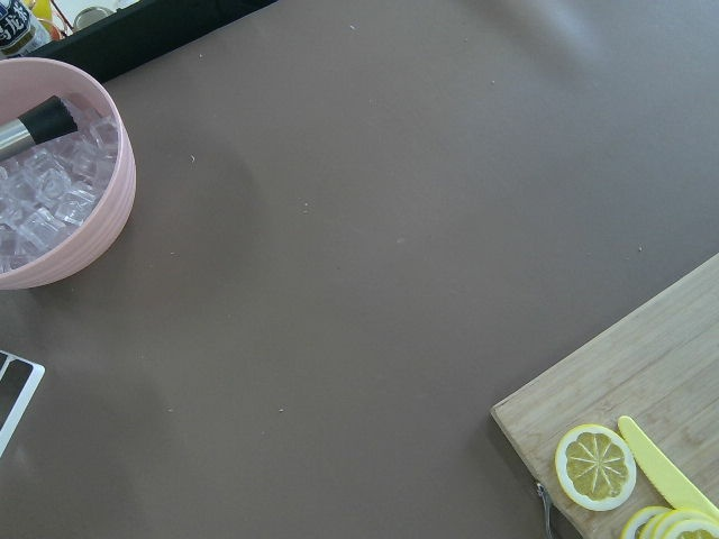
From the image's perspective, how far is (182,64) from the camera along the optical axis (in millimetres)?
542

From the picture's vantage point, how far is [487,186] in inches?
18.98

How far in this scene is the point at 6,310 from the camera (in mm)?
460

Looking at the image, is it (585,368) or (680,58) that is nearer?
(585,368)

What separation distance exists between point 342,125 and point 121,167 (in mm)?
207

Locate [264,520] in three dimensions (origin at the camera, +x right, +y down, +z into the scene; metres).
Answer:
(-0.072, 0.188, 0.395)

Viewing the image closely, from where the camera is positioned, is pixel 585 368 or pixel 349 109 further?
pixel 349 109

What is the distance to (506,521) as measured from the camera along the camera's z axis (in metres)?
0.388

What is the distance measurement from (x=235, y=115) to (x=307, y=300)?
208mm

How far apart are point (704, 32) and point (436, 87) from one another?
0.933 feet

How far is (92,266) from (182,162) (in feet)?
0.417

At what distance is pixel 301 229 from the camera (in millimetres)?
475

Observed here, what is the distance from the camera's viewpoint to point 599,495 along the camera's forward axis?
37.2 cm

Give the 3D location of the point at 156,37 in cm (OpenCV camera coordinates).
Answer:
(-20.7, -24.0, 53.1)

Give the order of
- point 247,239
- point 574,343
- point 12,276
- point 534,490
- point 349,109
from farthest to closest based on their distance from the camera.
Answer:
point 349,109 > point 247,239 > point 574,343 > point 534,490 > point 12,276

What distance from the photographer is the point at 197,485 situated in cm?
40.5

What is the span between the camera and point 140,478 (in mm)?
409

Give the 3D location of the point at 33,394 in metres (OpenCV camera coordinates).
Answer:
(-0.272, 0.102, 0.434)

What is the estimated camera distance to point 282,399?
425mm

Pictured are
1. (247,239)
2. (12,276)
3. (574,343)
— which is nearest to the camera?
(12,276)

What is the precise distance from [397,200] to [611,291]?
20.1 cm

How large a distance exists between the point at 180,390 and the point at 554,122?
1.373 ft

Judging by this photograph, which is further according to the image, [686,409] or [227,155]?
[227,155]
